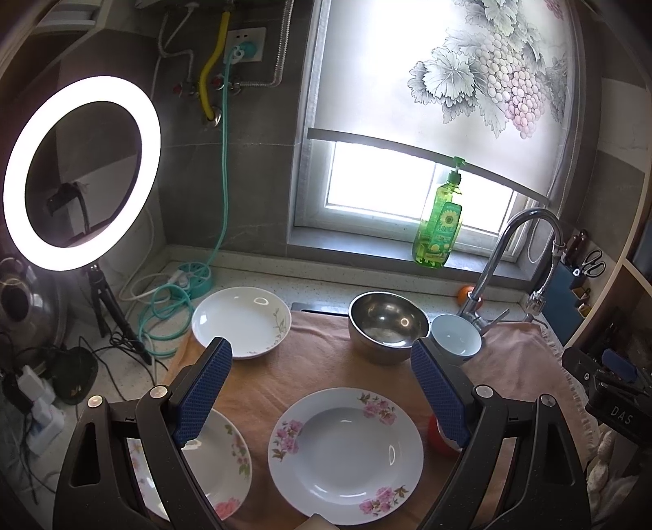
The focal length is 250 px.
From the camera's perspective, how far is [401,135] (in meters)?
0.507

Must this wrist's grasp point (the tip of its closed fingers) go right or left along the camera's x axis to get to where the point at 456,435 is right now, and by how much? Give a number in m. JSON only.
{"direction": "right", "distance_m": 0.045}

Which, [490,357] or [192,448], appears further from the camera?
[490,357]

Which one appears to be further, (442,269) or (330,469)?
(442,269)

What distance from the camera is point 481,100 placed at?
0.423 meters

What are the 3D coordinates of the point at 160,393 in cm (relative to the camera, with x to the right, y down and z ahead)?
(-5.5, 4.2, 6.5)

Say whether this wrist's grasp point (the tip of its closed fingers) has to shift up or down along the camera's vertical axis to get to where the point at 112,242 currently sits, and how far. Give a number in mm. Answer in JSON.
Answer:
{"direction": "up", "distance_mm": 78}

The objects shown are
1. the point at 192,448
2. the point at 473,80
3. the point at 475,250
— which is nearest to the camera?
the point at 192,448

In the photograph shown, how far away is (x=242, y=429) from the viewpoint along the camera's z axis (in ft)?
0.934

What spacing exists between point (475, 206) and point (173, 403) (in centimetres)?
89.4

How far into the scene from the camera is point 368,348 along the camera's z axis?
1.218 ft

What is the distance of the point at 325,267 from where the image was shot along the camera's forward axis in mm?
627

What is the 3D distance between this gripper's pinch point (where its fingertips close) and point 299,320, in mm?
353

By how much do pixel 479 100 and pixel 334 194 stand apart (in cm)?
49.0

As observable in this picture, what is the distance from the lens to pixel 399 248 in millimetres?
665

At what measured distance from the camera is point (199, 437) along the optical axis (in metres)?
0.257

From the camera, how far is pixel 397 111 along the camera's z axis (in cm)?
47.4

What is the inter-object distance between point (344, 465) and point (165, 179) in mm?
693

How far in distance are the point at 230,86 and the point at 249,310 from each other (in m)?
0.453

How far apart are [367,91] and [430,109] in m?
0.156

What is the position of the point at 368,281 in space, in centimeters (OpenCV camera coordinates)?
(12.2, 2.5, 64.2)

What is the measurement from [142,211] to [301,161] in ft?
1.386

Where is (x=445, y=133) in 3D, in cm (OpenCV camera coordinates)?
(30.0, -33.5, 48.9)

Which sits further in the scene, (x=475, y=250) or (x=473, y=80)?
(x=475, y=250)

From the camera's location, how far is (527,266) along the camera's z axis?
0.645 metres

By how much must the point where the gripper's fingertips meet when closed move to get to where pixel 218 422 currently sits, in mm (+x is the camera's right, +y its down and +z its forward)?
(-134, 161, 133)

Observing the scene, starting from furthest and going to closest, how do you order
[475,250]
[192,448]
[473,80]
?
[475,250] > [473,80] > [192,448]
